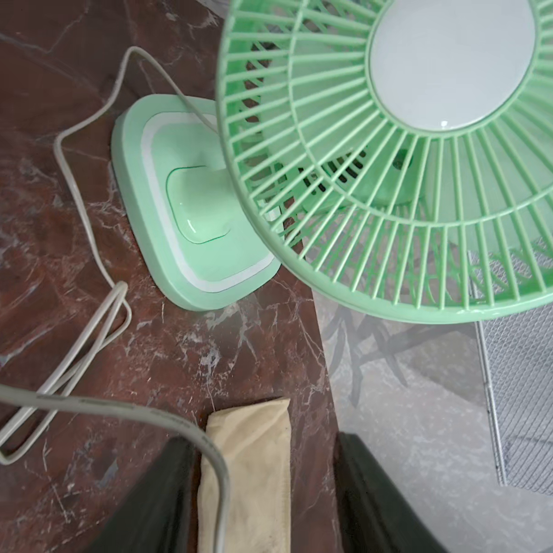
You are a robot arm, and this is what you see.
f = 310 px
- How far are the tips of the gripper jaws from the green desk fan? Answer in cm. Leave out the unit.
= 13.7
